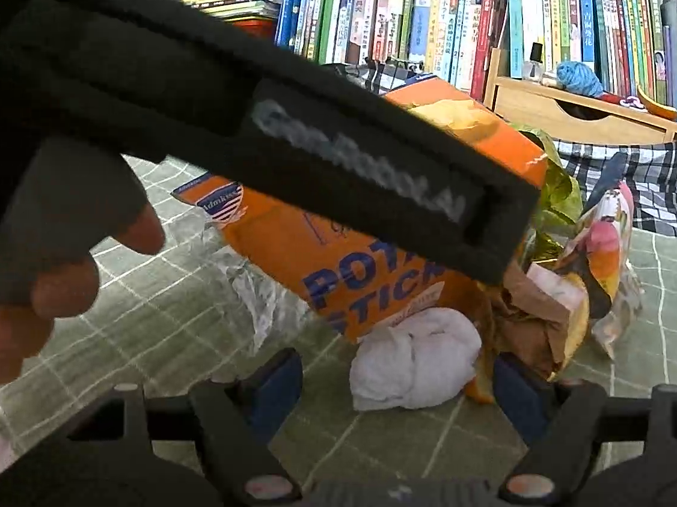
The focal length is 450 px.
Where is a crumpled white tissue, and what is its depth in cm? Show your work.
Pixel: (416, 361)
Endpoints: (350, 368), (479, 350)
Size in the image = sqrt((479 - 350)^2 + (368 - 350)^2) = 130 px
True size ≈ 4.6 cm
Depth = focal length * true size / size in the image = 450 * 4.6 / 130 = 15.9 cm
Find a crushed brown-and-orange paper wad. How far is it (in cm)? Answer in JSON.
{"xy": [533, 313], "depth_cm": 15.8}
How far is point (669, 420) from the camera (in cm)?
6.8
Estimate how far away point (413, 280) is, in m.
0.155
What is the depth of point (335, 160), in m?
0.064
